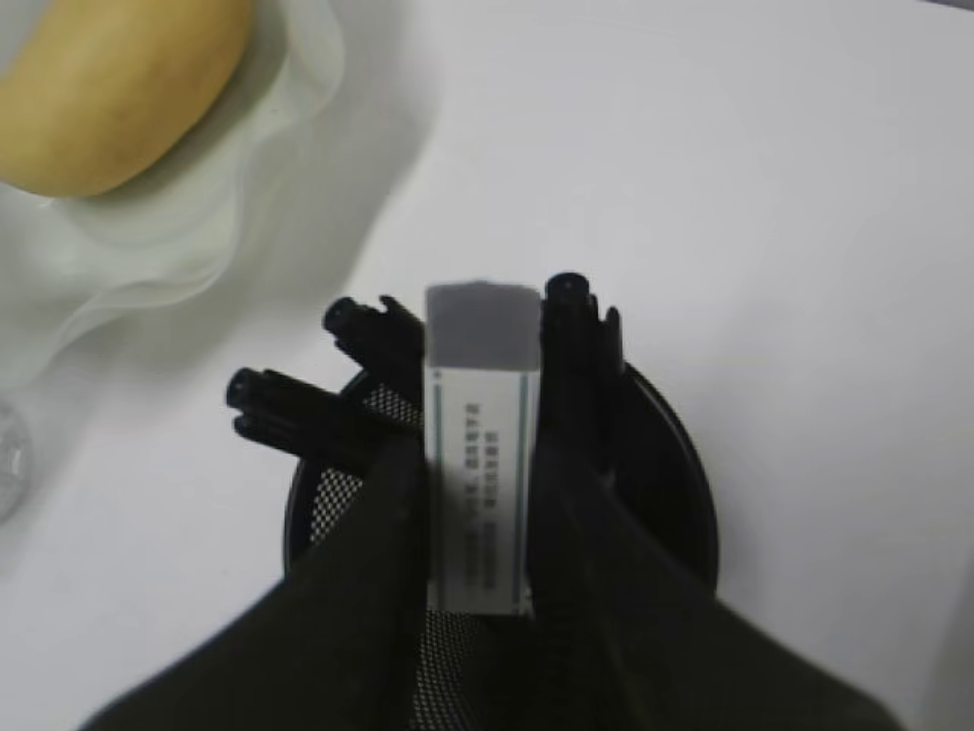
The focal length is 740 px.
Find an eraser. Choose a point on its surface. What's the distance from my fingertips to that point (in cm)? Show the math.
Where the fingertips would meet: pixel (483, 494), depth ≈ 12.1 cm
Eraser: pixel (483, 471), depth ≈ 10.6 cm
Ahead = object depth - fingertip depth = 10.6 - 12.1 = -1.5 cm
Right of the fingertips ≈ 0.0 cm
Down from the fingertips ≈ -0.6 cm
Straight-line distance = sqrt(ahead^2 + right^2 + down^2) = sqrt((-1.5)^2 + 0.0^2 + (-0.6)^2) = 1.6 cm
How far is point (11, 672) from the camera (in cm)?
26.8
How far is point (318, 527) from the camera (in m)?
0.147
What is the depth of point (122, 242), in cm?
30.8
